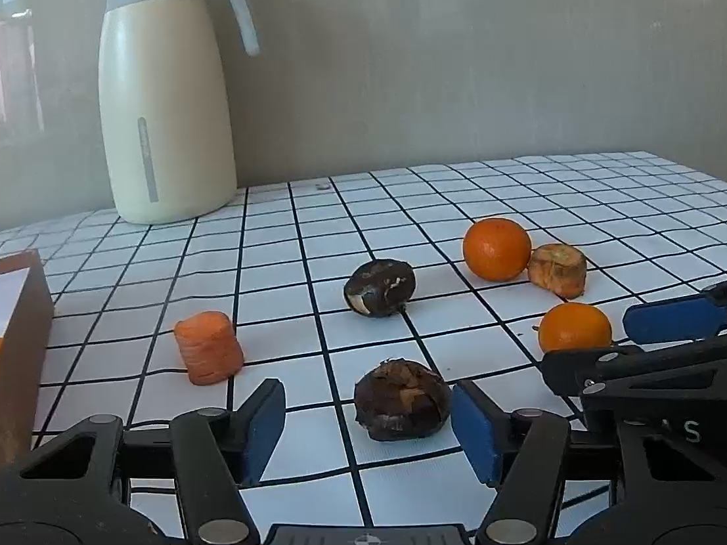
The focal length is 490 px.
> Grasp planning: width of the orange at pixel (498, 247)?
The physical width of the orange at pixel (498, 247) comes out to 4.2 centimetres.
> Is the orange at pixel (498, 247) farther from the camera than the dark fruit at pixel (402, 400), or is it the other way around?
Of the orange at pixel (498, 247) and the dark fruit at pixel (402, 400), the more distant from the viewpoint is the orange.
